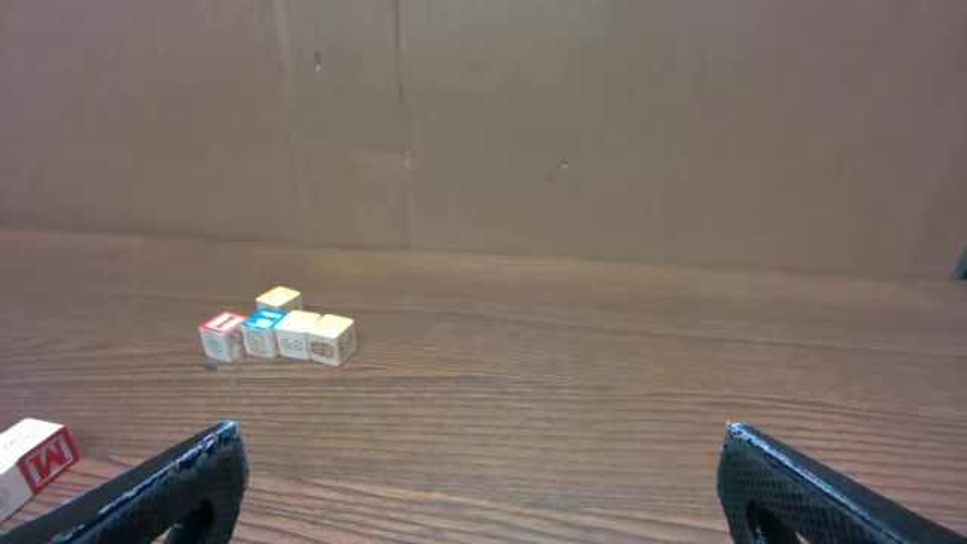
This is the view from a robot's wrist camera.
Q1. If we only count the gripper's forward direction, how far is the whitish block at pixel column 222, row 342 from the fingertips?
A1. The axial distance from the jaws to the whitish block at pixel column 222, row 342 is 11.0 inches.

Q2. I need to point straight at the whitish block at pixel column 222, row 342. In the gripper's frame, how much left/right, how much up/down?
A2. In the tool frame, pointing the fingers straight at the whitish block at pixel column 222, row 342 calls for a shift of 8.7 inches to the left and 6.2 inches down.

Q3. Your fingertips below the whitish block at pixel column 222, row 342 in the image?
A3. Yes.

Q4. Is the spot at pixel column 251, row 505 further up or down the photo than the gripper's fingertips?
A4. The spot at pixel column 251, row 505 is further down in the photo.

